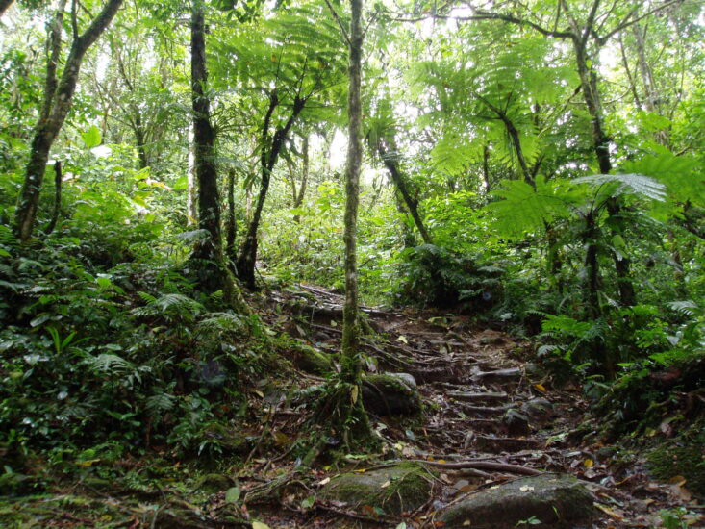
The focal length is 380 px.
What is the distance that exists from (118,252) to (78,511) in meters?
3.26

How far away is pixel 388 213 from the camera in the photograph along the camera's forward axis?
1058 centimetres

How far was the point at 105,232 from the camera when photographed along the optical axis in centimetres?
457

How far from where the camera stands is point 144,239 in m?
4.65

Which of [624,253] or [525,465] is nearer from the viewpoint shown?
[525,465]

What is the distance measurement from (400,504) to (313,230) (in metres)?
8.02

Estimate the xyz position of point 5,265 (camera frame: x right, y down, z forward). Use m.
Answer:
(-2.89, 0.01, 3.20)

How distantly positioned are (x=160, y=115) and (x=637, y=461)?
549cm

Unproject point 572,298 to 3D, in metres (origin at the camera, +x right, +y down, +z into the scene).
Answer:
(2.83, 0.44, 4.94)

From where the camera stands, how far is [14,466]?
80.7 inches

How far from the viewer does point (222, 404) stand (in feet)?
10.7

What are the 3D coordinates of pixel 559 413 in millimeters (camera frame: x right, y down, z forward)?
(2053, 1475, 3812)

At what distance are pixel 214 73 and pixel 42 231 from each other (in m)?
2.75

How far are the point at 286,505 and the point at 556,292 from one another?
4.60 metres

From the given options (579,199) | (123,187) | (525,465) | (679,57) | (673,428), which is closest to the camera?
(673,428)

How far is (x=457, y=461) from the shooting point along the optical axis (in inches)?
116

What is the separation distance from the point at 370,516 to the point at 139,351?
217 centimetres

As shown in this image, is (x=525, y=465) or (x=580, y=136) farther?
(x=580, y=136)

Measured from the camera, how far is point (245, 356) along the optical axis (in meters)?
3.72

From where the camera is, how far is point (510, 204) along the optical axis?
3990 millimetres

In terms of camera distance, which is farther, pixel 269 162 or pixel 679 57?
pixel 679 57

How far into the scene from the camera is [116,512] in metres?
1.97

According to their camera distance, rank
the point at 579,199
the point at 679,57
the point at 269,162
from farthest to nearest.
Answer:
the point at 679,57, the point at 269,162, the point at 579,199
